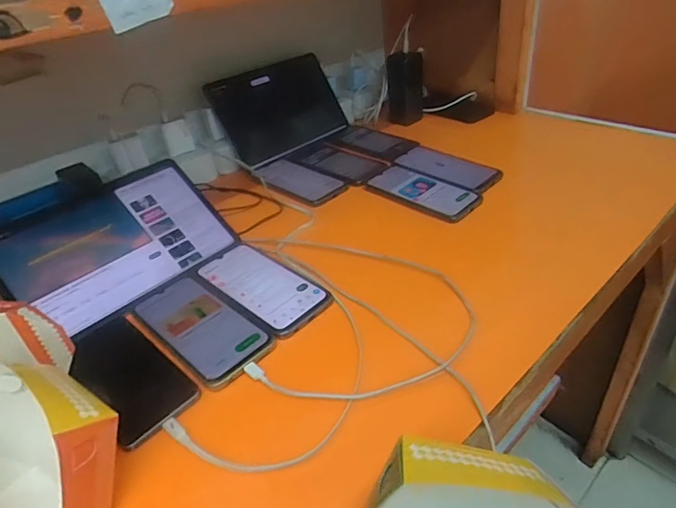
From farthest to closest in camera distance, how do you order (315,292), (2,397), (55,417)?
(315,292)
(2,397)
(55,417)

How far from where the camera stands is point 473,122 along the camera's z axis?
37.04 inches

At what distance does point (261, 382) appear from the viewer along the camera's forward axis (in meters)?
0.435

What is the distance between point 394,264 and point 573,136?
0.491 m

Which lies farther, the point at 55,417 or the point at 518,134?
the point at 518,134

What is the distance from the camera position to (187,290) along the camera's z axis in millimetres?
545

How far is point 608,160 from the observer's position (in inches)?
29.80

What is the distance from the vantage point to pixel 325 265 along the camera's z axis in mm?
578

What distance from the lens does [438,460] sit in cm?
26.8

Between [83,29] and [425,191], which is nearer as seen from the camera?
[83,29]

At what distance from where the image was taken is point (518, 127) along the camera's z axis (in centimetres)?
87.8

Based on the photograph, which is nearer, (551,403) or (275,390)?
(275,390)

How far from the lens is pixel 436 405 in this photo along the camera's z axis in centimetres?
39.8

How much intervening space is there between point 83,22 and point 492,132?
29.28 inches

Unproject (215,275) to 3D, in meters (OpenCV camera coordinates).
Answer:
(-0.146, 0.025, 0.560)

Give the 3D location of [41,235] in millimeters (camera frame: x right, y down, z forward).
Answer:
(-338, -21, 544)

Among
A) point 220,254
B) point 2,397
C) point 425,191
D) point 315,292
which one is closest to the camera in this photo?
point 2,397

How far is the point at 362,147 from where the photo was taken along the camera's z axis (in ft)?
2.689

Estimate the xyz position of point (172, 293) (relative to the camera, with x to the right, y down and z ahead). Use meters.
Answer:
(-0.191, 0.046, 0.543)

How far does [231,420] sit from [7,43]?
35.0cm

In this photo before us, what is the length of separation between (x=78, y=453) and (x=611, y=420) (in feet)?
3.582

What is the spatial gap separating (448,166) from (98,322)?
0.532 m

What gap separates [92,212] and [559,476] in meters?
1.118
